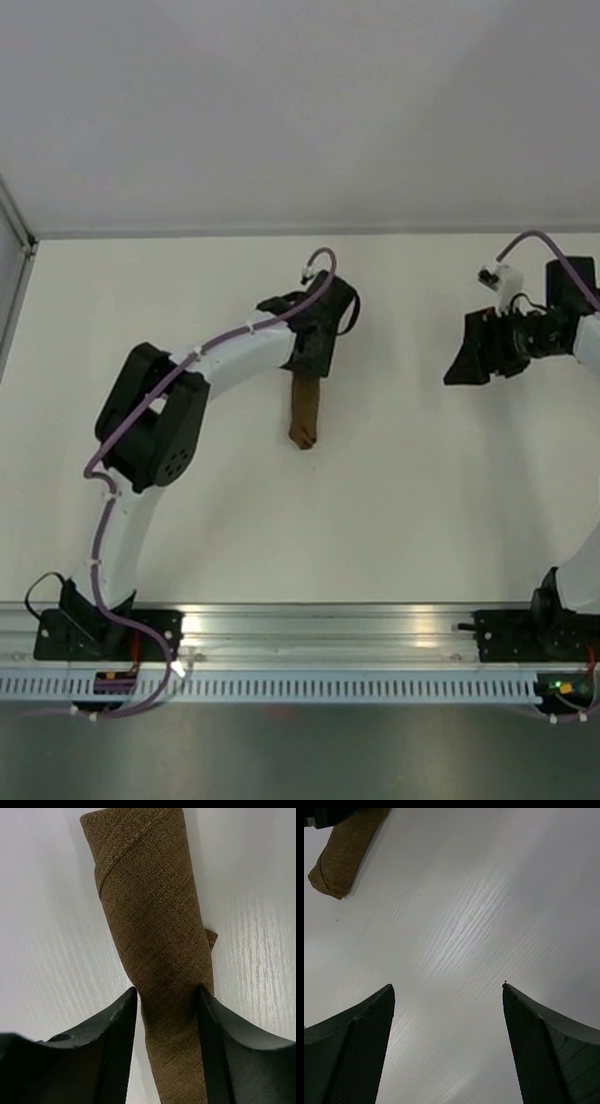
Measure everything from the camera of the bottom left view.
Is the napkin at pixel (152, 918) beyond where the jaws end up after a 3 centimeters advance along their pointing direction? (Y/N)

N

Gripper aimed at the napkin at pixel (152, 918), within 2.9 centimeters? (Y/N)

N

